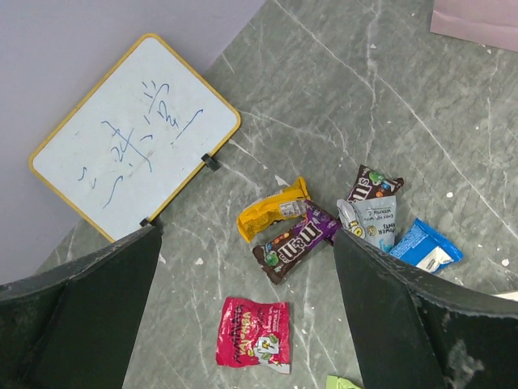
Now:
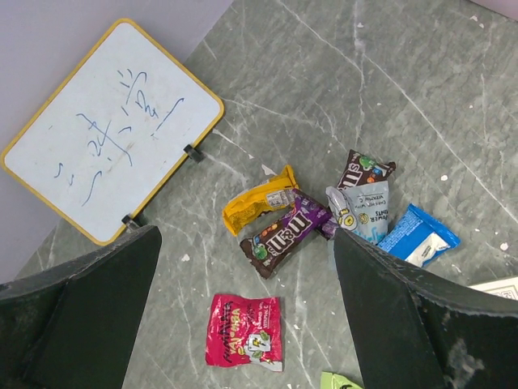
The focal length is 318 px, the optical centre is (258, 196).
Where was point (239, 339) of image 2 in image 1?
[249, 341]
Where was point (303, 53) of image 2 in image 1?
[317, 71]
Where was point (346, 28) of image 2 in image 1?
[359, 48]
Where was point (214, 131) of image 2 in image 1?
[230, 142]
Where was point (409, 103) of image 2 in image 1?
[418, 122]
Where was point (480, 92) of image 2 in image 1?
[486, 115]
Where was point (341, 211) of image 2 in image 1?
[350, 223]
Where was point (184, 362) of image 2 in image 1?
[195, 361]
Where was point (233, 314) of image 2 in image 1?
[244, 317]
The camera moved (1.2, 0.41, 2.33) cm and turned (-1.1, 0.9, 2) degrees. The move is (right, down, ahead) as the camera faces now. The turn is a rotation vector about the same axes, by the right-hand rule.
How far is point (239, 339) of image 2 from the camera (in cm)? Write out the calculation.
Same point in image 1: (249, 341)
Lens distortion: small
With the camera's turn undone = (249, 341) rotated by (1.1, -0.9, -2) degrees = (249, 334)
Disparity in x = 249 - 239 = 10 px
Pixels from centre = 249 - 258 = -9 px
Depth = (focal length · move right - pixels from centre · move ahead) / disparity = (318 · 1.2 - (-9) · 2.33) / 10 = (381.6 - (-20.97)) / 10 = 402.57 / 10 = 40.3 cm
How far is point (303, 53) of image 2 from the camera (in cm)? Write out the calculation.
Same point in image 1: (317, 71)
Lens distortion: small
With the camera's turn undone = (317, 71) rotated by (1.1, -0.9, -2) degrees = (308, 62)
Disparity in y = 62 - 53 = 9 px, too small to triangulate
Depth ≈ 50.0 cm
